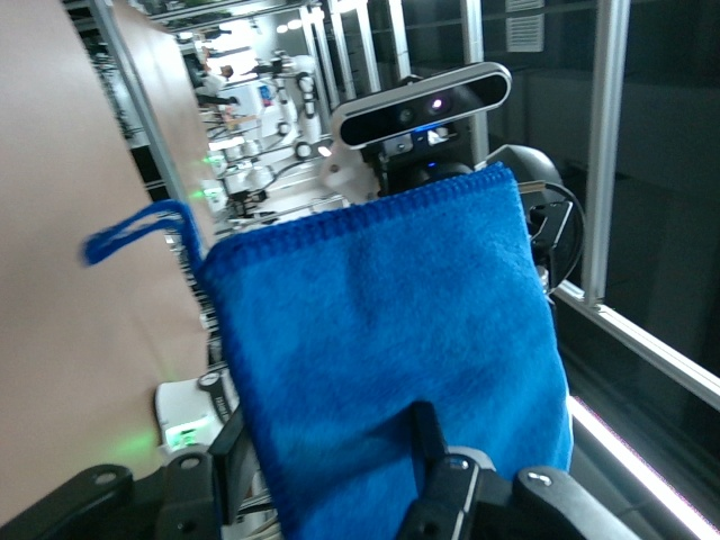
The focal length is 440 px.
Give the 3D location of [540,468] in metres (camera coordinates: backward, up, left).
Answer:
(-0.109, -0.049, -0.045)

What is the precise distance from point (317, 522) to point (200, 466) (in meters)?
0.05

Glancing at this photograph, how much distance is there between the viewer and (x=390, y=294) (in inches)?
5.94

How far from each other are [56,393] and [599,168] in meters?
1.14

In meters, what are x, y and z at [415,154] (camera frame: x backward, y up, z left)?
(-0.240, 0.066, -0.029)

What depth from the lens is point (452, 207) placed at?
161 millimetres

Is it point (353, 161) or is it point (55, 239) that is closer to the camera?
point (353, 161)

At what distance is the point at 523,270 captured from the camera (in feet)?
0.56

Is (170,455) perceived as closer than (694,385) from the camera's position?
Yes

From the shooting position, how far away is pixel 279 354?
0.446 ft

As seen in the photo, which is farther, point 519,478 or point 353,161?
point 353,161

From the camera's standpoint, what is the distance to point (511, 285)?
0.553ft

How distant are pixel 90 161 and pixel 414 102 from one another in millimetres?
1011

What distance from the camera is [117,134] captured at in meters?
1.25

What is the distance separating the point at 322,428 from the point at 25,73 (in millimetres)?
994

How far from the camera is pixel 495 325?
16.5 cm

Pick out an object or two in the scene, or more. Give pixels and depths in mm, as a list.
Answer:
- towel (383,326): 149 mm

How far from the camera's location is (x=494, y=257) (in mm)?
167
